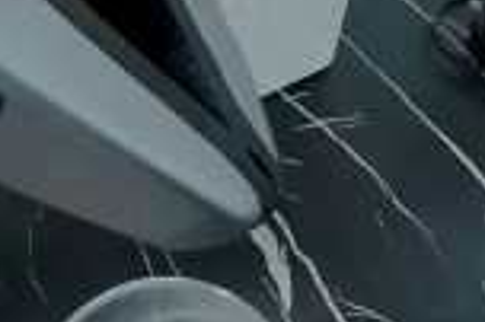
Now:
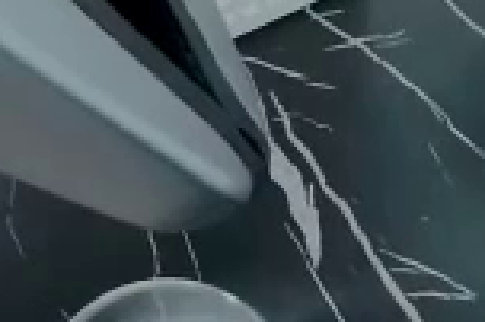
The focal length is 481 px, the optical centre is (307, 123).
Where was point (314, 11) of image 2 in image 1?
[286, 93]
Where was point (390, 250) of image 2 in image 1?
[343, 298]
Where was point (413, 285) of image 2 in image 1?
out of view
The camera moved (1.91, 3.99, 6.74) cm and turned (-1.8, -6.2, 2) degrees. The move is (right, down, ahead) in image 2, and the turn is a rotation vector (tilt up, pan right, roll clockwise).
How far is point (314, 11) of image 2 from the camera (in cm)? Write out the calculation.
Same point in image 1: (286, 93)
Lens distortion: small
Corrected for the turn = (286, 93) rotated by (1.8, 6.2, -2) degrees = (337, 78)
Parallax in y = 78 − 11 = 67 px
Pixels from centre = 78 − 123 = -45 px
Depth = (focal length × move down − pixels from centre × move ahead) / parallax = (481 × 3.99 − (-45) × 6.74) / 67 = (1919.19 − (-303.3)) / 67 = 2222.49 / 67 = 33.2 cm
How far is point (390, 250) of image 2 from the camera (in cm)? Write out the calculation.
Same point in image 1: (343, 298)
Lens distortion: too large to triangulate
Depth by eye ≈ 23.2 cm
